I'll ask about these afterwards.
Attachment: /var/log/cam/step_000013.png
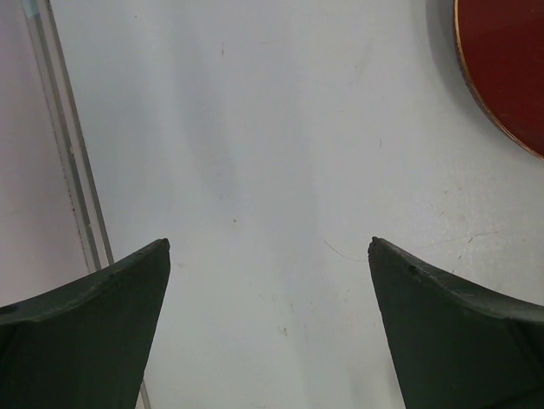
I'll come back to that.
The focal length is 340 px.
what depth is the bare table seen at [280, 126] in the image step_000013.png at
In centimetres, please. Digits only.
32.7

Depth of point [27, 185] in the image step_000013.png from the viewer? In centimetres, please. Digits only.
35.6

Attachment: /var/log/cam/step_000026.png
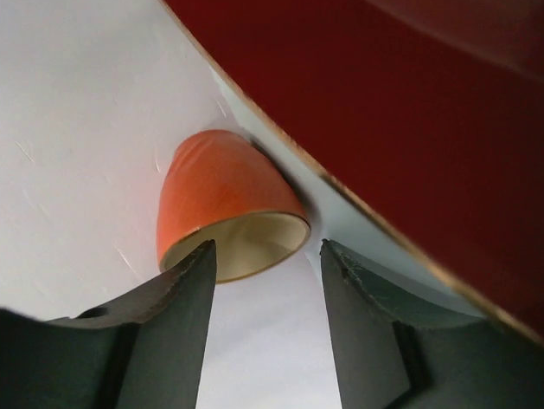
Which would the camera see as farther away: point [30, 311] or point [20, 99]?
point [30, 311]

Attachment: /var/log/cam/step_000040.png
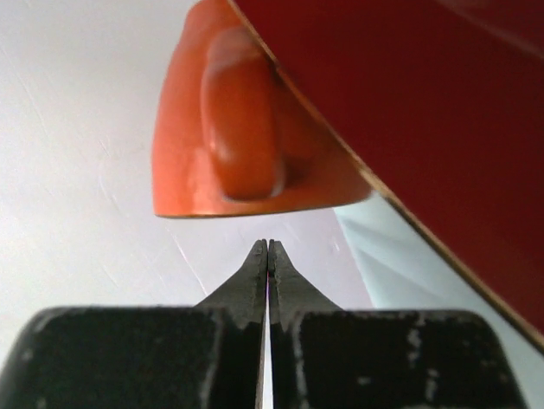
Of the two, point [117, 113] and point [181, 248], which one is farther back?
point [181, 248]

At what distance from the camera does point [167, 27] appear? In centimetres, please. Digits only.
15.8

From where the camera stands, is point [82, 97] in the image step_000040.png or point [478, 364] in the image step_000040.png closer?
point [478, 364] in the image step_000040.png

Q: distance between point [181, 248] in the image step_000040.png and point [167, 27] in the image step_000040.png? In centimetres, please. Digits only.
11.2

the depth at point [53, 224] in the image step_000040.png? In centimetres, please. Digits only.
16.9

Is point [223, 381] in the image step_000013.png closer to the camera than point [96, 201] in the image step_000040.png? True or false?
False

